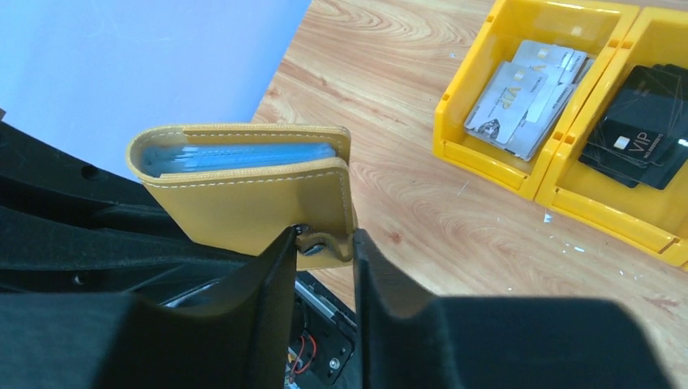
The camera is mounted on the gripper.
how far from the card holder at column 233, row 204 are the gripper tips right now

About 4.4 centimetres

